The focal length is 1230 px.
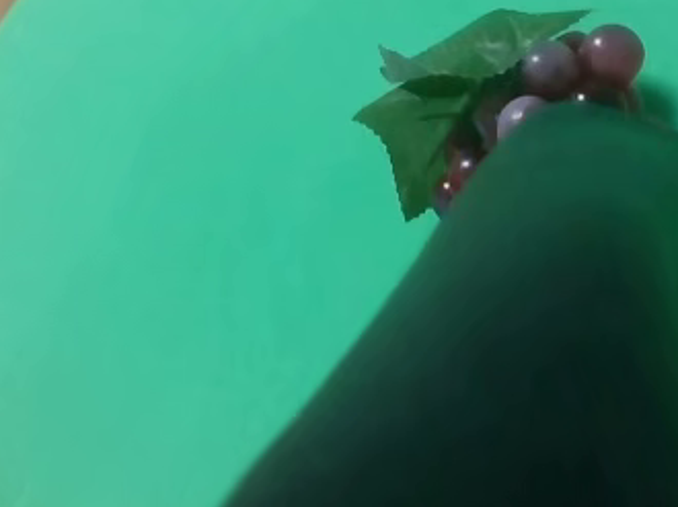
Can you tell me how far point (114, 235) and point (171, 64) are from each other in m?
0.09

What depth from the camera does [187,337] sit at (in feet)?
1.60

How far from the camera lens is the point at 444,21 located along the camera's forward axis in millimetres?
474

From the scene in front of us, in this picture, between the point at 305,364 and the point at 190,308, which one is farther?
the point at 190,308

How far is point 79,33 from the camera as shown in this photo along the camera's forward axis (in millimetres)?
659

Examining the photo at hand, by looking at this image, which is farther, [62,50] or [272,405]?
[62,50]

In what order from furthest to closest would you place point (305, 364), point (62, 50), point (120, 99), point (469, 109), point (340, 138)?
point (62, 50)
point (120, 99)
point (340, 138)
point (305, 364)
point (469, 109)

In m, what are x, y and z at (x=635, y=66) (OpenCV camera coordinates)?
(0.085, -0.054, 0.349)

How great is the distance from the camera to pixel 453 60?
37.5 centimetres

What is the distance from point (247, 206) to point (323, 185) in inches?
1.61

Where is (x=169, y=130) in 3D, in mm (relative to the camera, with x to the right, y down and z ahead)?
(-76, -56, 564)

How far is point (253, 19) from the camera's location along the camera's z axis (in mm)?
561

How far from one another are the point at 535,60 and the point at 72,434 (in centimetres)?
26.0

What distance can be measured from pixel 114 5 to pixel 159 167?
13.7 cm

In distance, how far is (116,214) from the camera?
0.56m

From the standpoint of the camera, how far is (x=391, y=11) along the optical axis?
19.61 inches

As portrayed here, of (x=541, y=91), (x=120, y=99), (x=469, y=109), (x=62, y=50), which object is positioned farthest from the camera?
(x=62, y=50)

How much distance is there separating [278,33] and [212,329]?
14.2cm

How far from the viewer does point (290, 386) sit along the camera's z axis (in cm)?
43.9

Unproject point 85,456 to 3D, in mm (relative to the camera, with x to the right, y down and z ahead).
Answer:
(-98, 79, 496)

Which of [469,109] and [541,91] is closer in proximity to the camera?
[541,91]

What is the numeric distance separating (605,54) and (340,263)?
14.3cm

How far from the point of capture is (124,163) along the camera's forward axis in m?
0.57
